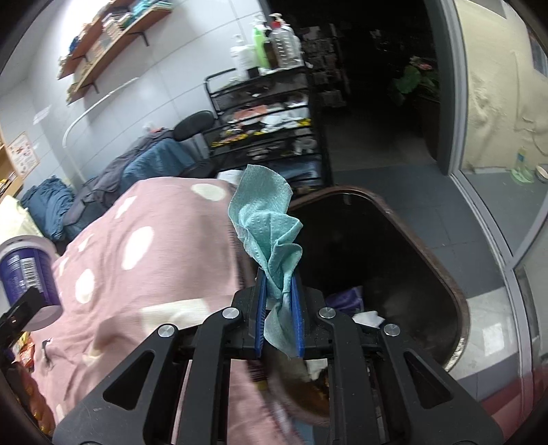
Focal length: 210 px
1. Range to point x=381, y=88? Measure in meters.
It's roughly 2.631 meters from the lens.
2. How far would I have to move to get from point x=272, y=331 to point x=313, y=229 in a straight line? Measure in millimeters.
About 257 millimeters apart.
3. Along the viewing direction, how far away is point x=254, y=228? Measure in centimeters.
The camera is 11.5 centimeters from point x=254, y=228.
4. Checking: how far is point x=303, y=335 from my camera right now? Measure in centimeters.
The camera is 6.8 centimeters from point x=303, y=335.
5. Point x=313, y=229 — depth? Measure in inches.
Its depth is about 13.8 inches.
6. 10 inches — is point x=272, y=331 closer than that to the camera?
yep
